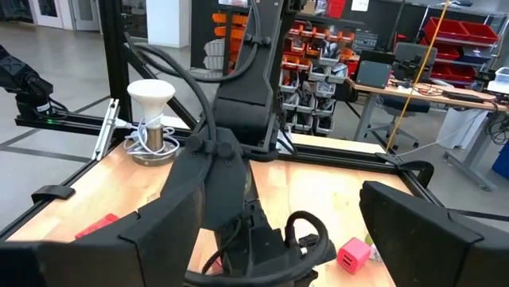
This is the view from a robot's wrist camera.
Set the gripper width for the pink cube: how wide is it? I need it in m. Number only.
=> 0.051
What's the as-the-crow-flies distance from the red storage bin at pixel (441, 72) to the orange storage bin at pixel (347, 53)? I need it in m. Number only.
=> 3.215
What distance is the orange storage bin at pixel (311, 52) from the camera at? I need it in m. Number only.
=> 2.031
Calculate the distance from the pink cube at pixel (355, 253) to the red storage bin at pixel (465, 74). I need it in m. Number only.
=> 5.258
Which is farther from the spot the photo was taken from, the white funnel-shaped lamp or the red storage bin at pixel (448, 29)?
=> red storage bin
